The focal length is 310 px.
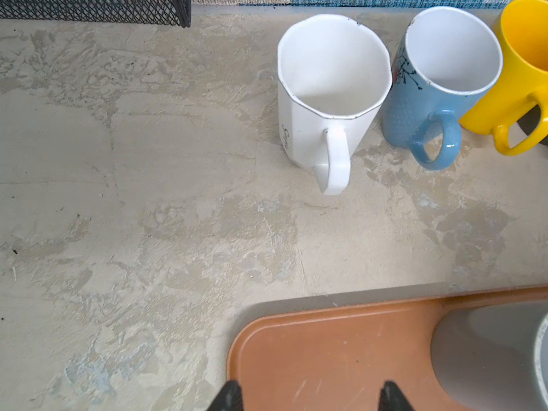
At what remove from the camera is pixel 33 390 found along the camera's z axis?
259 millimetres

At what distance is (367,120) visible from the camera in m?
0.220

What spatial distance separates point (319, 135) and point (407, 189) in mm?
137

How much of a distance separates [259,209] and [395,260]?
14.0cm

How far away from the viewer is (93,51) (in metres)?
0.368

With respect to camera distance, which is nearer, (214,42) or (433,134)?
(433,134)

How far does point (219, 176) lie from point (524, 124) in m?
0.346

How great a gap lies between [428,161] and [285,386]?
22.5cm

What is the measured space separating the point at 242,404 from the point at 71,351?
246mm

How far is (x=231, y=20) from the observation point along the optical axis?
15.10 inches

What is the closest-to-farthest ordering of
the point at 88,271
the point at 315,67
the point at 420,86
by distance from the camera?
the point at 420,86 < the point at 315,67 < the point at 88,271

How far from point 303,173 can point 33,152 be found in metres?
0.256

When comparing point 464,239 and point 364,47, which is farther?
point 464,239

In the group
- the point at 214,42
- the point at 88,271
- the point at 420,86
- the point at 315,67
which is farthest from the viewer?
the point at 214,42

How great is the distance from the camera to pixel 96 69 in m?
0.360

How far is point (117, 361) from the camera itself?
0.866 feet

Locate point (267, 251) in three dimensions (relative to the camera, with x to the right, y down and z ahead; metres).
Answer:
(-0.005, 0.041, 0.291)

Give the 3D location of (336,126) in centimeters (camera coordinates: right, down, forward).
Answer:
(4.5, -5.1, 21.4)

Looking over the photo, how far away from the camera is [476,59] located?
25.0cm

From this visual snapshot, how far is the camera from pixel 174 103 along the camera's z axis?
1.134ft

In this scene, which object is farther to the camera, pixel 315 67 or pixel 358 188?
pixel 358 188

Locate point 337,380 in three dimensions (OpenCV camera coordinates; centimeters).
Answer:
(5.5, 13.9, 24.9)

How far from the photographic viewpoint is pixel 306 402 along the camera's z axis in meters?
0.245
